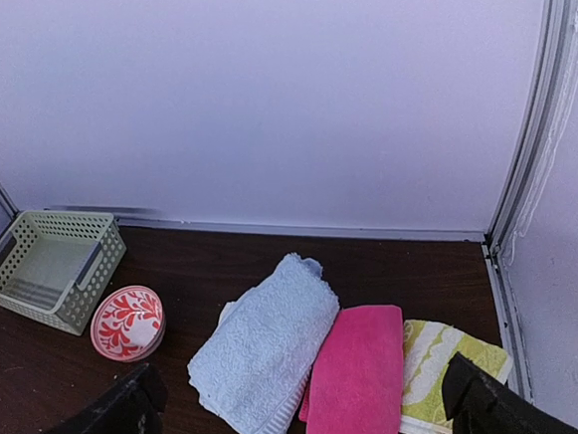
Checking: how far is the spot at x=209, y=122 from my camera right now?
Seen from the camera, the spot at x=209, y=122 lies at a depth of 18.6 in.
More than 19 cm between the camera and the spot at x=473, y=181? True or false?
True
